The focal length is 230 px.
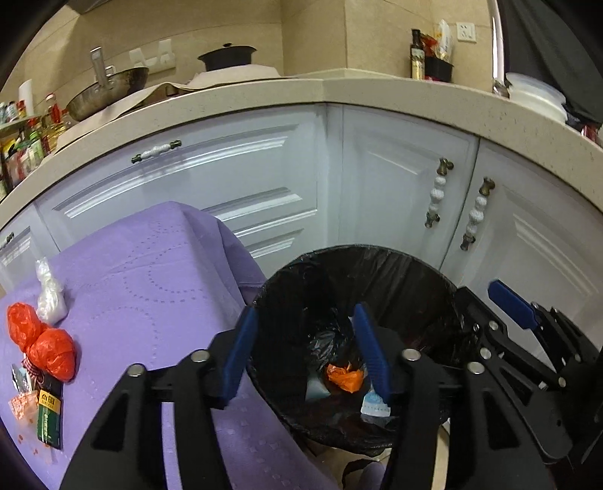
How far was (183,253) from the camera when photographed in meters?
0.229

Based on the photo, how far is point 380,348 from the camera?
0.082 meters

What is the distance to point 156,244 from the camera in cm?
24.1

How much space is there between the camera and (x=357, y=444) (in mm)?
135

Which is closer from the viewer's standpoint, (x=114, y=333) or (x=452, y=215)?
(x=114, y=333)

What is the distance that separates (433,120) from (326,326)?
390 millimetres

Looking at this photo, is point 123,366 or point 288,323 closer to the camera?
point 123,366

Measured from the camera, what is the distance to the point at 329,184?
66.0 cm

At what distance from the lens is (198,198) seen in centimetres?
50.8

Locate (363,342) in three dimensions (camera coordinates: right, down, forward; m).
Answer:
(0.026, 0.040, 0.097)

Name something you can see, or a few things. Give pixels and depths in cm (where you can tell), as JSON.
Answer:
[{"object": "orange crumpled wrapper", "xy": [345, 377], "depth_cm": 31.3}, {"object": "purple-covered table", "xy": [143, 294], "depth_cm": 17.8}, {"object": "black bag", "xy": [377, 260], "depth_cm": 33.5}, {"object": "wok", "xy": [109, 91]}, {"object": "speckled countertop", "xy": [339, 91], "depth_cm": 41.3}, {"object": "green-black packet", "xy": [49, 418]}]

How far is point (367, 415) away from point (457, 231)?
1.016 feet

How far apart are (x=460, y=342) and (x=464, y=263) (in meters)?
0.158

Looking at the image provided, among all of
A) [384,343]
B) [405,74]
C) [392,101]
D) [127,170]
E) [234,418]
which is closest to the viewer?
[384,343]

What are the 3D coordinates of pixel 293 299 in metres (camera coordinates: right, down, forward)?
(-0.017, 0.067, 0.329)

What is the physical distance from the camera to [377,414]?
246mm

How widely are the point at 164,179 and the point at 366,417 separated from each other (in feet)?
1.948

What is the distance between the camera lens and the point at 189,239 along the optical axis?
257mm
